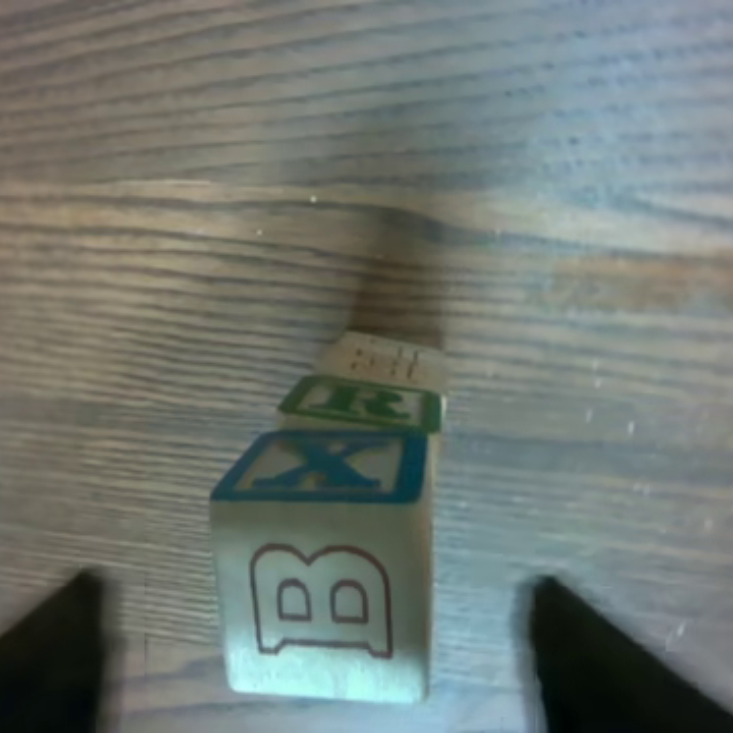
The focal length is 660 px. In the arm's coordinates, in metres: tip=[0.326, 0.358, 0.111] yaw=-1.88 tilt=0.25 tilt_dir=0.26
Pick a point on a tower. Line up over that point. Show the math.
Tower: at (322, 591)
Going straight down, the gripper lands at: (332, 606)
Gap right in the image ≈ -0.001 m
Gap up in the image ≈ 0.005 m
Image right, in the arm's axes = (cos(yaw), sin(yaw)) = (cos(-1.88), sin(-1.88)) = (-0.304, -0.953)
Image up, in the arm's axes = (-sin(yaw), cos(yaw)) = (0.953, -0.304)
Move = gap right × image right + gap up × image up = -0.001 × (-0.304, -0.953) + 0.005 × (0.953, -0.304) = (0.005, -0.001) m
Target = tip + move = (0.326, 0.358) + (0.005, -0.001) = (0.331, 0.357) m
Distance to move = √(0.005² + (-0.001)²) = 0.005 m
Lined up already (within 0.02 m)? 0.005 < 0.02, so yes
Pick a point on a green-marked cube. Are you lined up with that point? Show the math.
Green-marked cube: at (367, 400)
Going straight down, the gripper lands at: (332, 606)
Gap right in the image ≈ 0.001 m
Gap up in the image ≈ 0.019 m
Image right, in the arm's axes = (cos(yaw), sin(yaw)) = (cos(-1.88), sin(-1.88)) = (-0.304, -0.953)
Image up, in the arm's axes = (-sin(yaw), cos(yaw)) = (0.953, -0.304)
Move = gap right × image right + gap up × image up = 0.001 × (-0.304, -0.953) + 0.019 × (0.953, -0.304) = (0.018, -0.007) m
Target = tip + move = (0.326, 0.358) + (0.018, -0.007) = (0.344, 0.351) m
Distance to move = √(0.018² + (-0.007)²) = 0.019 m
Lined up (within 0.02 m)? 0.019 < 0.02, so yes
